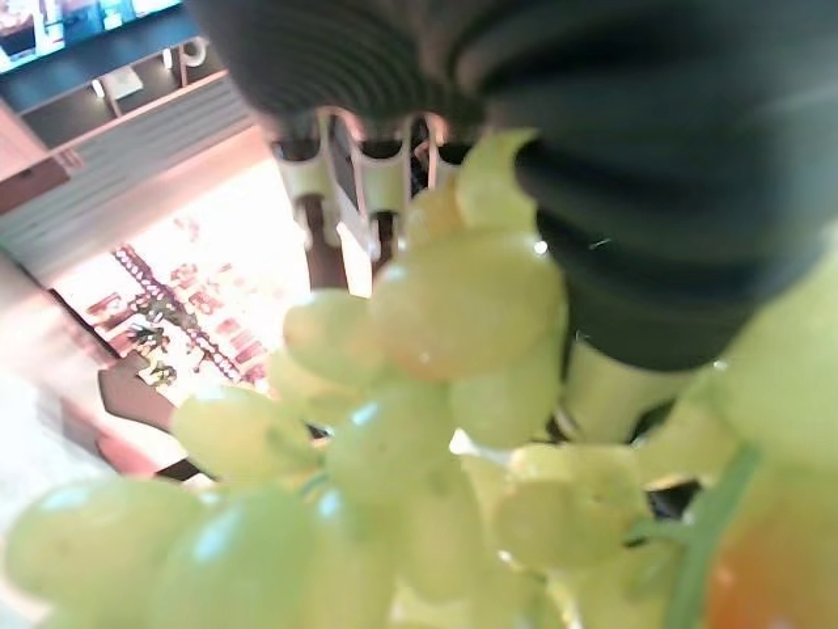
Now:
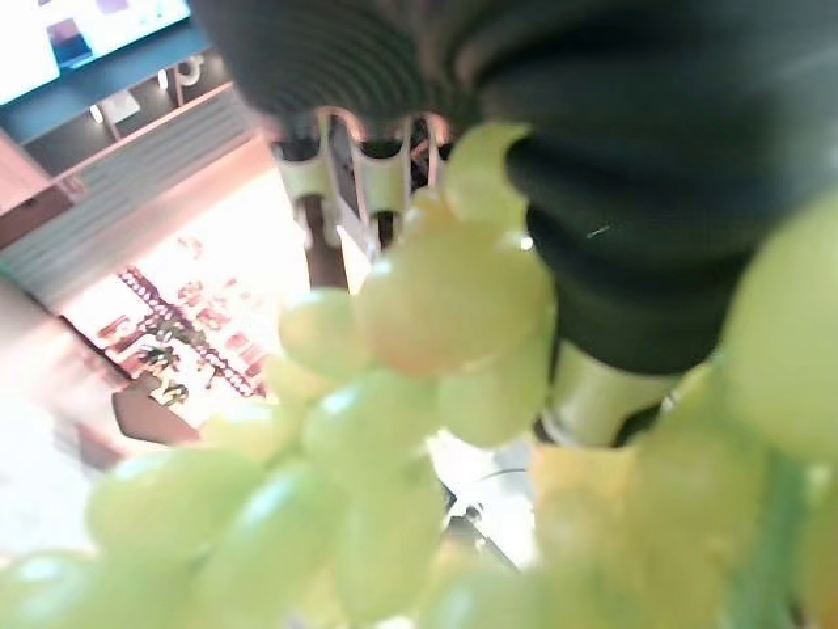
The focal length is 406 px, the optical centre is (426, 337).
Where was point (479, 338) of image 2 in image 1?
moved
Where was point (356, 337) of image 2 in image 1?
moved
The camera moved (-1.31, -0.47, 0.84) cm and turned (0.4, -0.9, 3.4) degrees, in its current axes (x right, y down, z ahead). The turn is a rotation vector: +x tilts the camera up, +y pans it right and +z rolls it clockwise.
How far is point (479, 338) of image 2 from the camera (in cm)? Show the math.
In image 1: it moved, so can't triangulate
Depth ≈ 6.6 cm
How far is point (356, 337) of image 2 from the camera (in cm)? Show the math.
In image 1: it moved, so can't triangulate
Depth ≈ 7.6 cm
